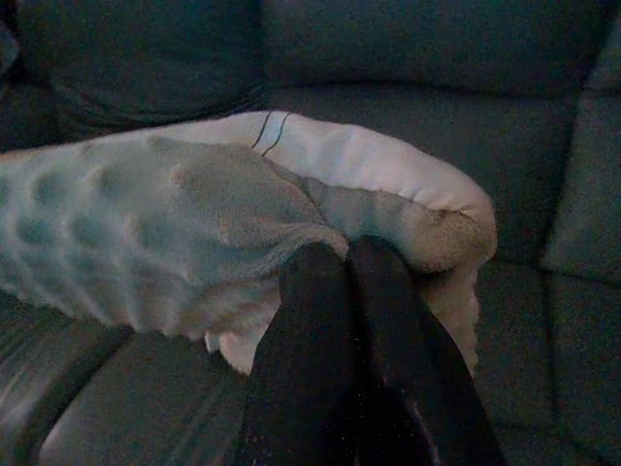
The point at (372, 156) has a depth from the camera of 106 mm.
The point at (330, 284) lies at roughly 73 mm from the camera.
Seen from the camera, the point at (301, 216) lies at a depth of 107 mm.
The point at (301, 216) lies at a distance from the point at (330, 284) of about 38 mm.
